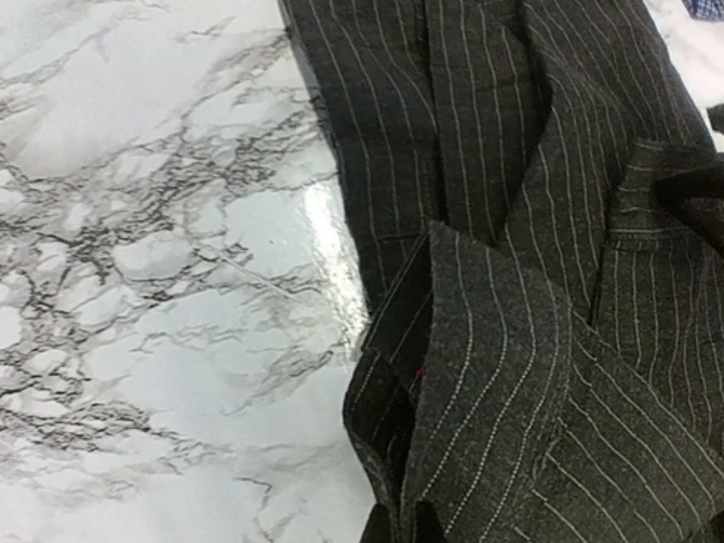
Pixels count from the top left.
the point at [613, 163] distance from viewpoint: 222 millimetres
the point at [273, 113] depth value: 241 millimetres
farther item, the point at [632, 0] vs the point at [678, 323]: the point at [632, 0]
